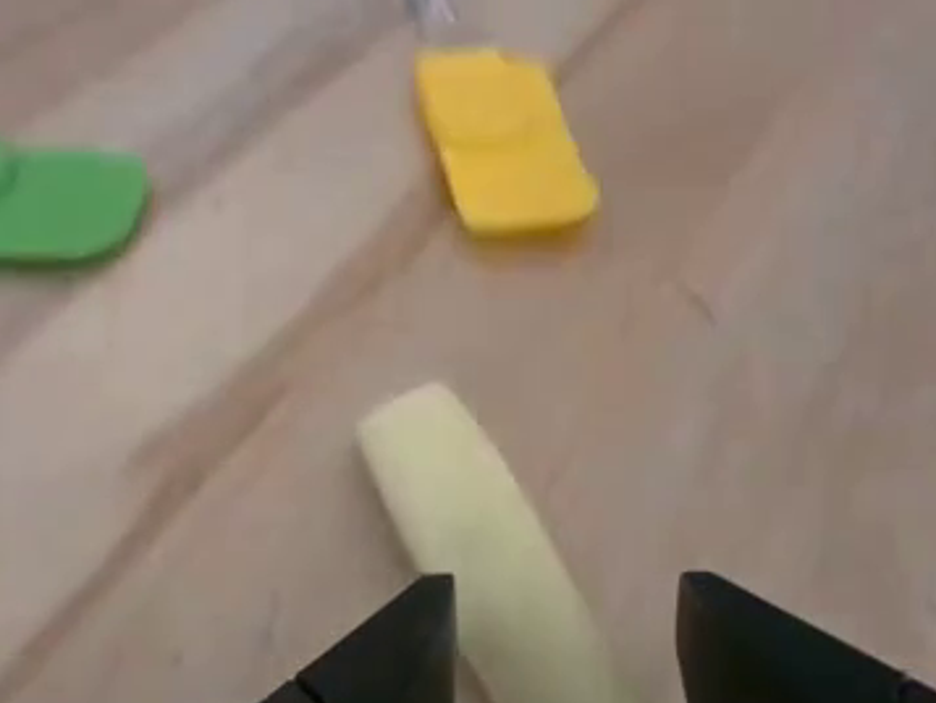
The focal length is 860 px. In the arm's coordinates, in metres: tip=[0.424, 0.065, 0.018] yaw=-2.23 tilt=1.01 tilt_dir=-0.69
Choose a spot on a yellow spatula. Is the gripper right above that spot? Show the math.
Yellow spatula: pixel (520, 182)
Where the gripper would land: (553, 649)
Offset right in the picture ≈ -0.002 m
Offset up in the picture ≈ 0.102 m
Picture right, in the arm's axes = (cos(yaw), sin(yaw)) = (cos(-2.23), sin(-2.23)) = (-0.612, -0.790)
Picture up, in the arm's axes = (-sin(yaw), cos(yaw)) = (0.790, -0.612)
Move = offset right · picture right + offset up · picture up = -0.002 · (-0.612, -0.790) + 0.102 · (0.790, -0.612) = (0.082, -0.061) m
Goal = tip + move = (0.424, 0.065) + (0.082, -0.061) = (0.506, 0.004) m
Length of the move = √(0.082² + (-0.061)²) = 0.102 m
Lined up (within 0.02 m)? 0.102 ≥ 0.02, so no
